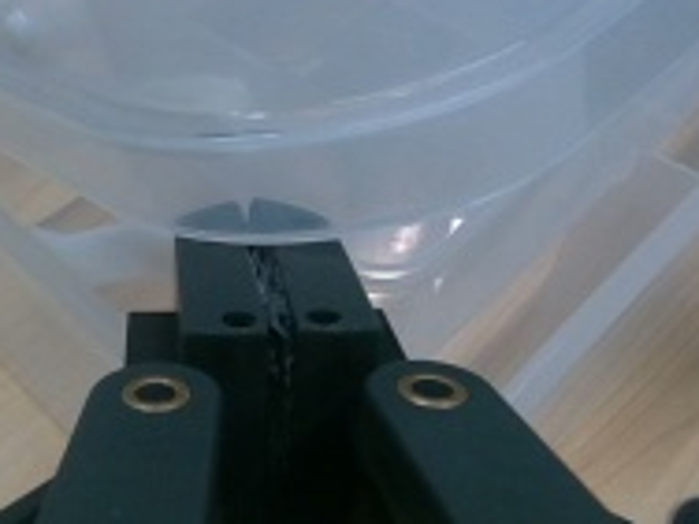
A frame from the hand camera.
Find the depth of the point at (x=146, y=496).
~2.5 inches
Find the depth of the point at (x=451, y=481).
~2.7 inches
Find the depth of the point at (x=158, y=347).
~3.7 inches
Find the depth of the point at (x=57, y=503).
~2.4 inches
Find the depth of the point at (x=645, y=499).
~9.1 inches
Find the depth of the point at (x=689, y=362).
~10.4 inches
